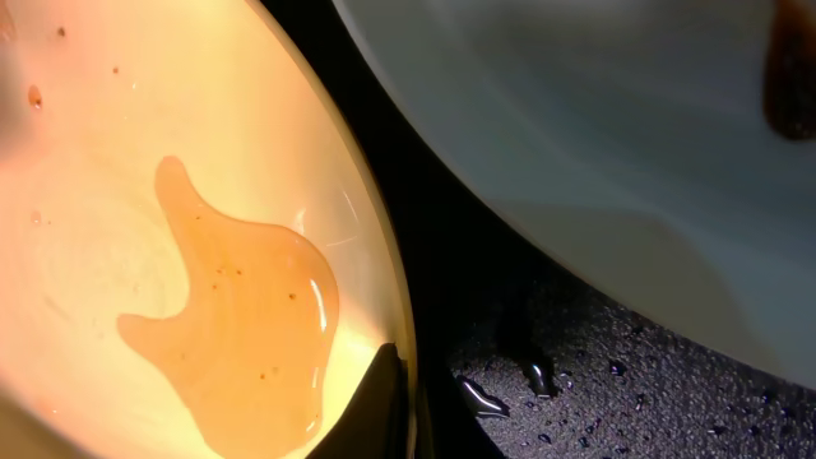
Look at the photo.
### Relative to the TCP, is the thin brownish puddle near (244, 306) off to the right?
No.

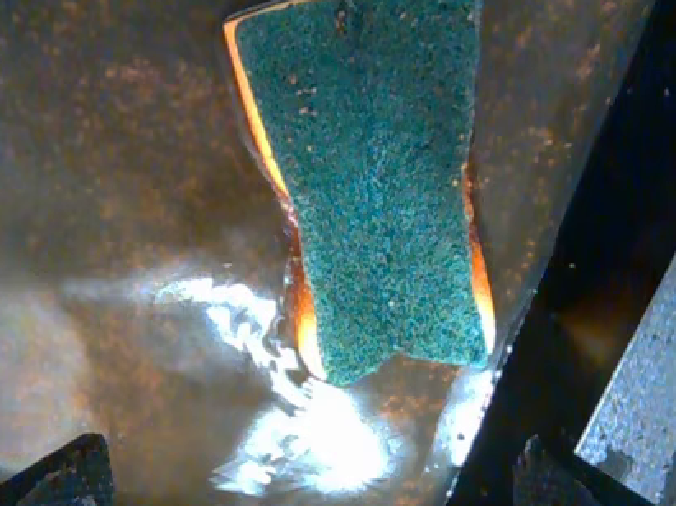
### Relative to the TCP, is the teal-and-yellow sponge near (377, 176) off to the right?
Yes.

